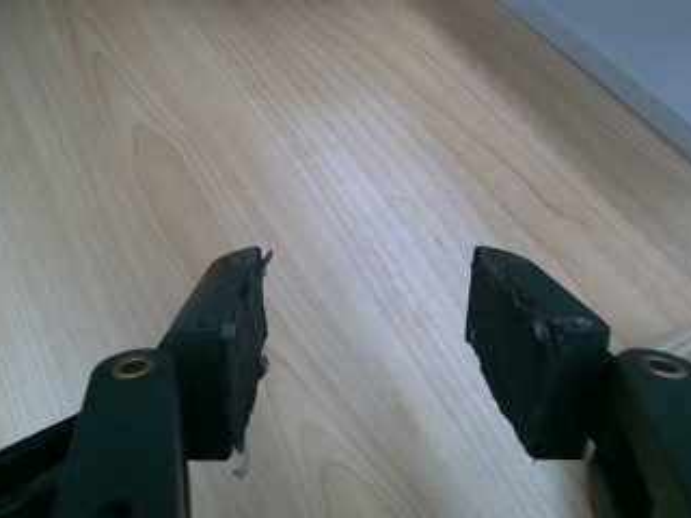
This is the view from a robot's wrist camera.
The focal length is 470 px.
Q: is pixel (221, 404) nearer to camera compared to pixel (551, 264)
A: Yep
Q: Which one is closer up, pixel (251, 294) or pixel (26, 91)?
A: Pixel (251, 294)
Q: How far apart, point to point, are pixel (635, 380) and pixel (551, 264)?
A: 0.126 meters
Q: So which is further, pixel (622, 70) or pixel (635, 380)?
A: Pixel (622, 70)
